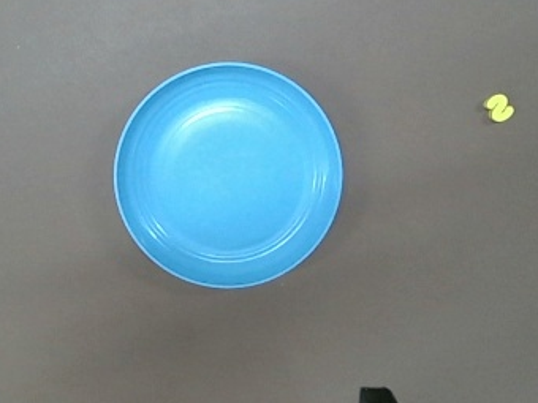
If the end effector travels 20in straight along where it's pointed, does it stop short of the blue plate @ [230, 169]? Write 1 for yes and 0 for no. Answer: 0
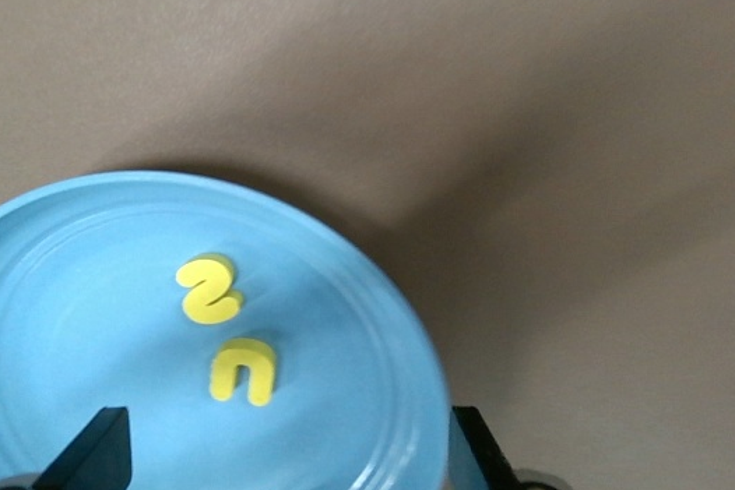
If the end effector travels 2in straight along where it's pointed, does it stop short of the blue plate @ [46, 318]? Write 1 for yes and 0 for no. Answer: 0
